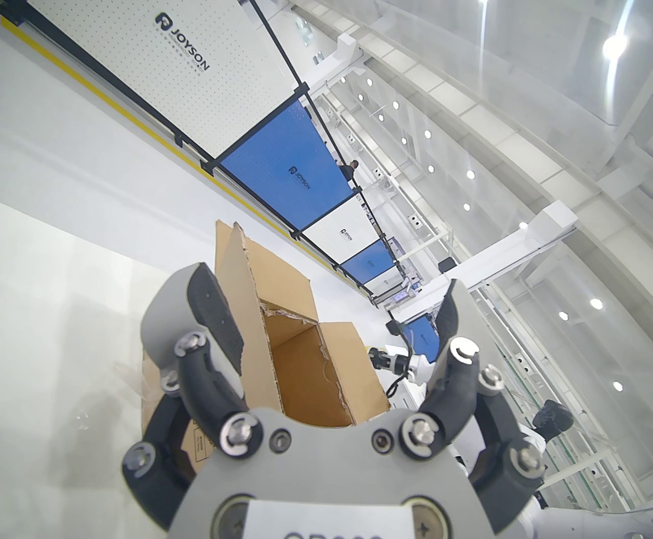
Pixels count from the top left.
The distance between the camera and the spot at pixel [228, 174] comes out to 7.9ft.
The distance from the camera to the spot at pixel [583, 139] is 18.7ft.
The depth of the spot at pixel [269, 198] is 9.4ft.
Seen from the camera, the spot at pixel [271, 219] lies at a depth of 10.3ft.
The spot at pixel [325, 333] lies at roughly 1.9ft from the camera.
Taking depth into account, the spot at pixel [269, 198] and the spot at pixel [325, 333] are 8.5ft apart.
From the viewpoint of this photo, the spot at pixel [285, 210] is 10.3ft away.
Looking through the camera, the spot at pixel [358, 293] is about 18.5ft away.
